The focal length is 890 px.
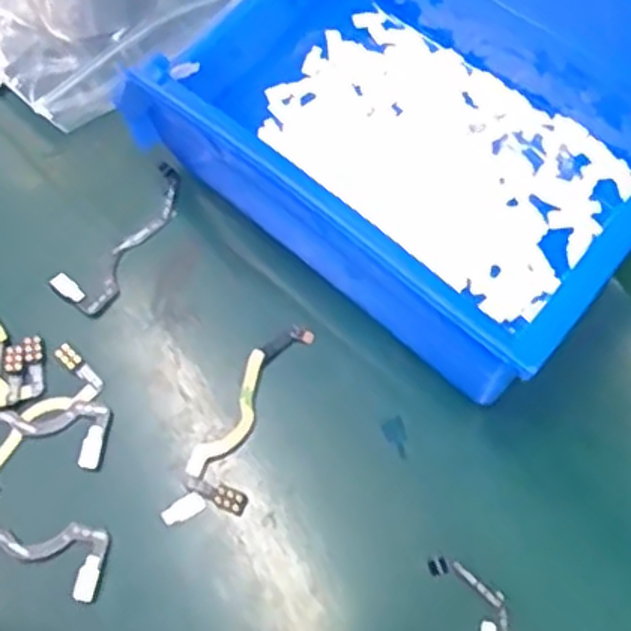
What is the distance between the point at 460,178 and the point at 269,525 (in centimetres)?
11.4

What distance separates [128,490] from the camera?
9.66 inches

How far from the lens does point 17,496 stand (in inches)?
9.74

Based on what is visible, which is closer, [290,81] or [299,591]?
[299,591]

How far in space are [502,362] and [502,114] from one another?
0.08 metres

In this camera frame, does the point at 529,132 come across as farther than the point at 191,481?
Yes

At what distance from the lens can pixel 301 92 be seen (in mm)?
283

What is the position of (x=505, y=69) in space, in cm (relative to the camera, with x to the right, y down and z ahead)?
(6.1, -7.9, 28.0)

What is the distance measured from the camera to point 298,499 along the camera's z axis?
9.62 inches

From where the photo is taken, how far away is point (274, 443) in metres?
0.25

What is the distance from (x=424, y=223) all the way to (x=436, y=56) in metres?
0.06

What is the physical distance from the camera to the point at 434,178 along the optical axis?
0.884 ft

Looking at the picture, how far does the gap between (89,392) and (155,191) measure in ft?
0.22

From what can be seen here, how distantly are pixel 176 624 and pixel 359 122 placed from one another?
0.503ft

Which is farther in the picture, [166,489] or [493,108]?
[493,108]

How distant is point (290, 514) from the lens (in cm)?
24.3

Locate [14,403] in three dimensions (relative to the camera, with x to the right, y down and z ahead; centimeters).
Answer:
(-8.6, 2.5, 25.5)

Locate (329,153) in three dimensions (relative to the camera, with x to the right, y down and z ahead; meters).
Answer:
(0.004, -0.051, 0.277)

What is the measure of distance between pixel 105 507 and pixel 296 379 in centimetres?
6.2

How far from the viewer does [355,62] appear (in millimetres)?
284

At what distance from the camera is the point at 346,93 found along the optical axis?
11.03 inches
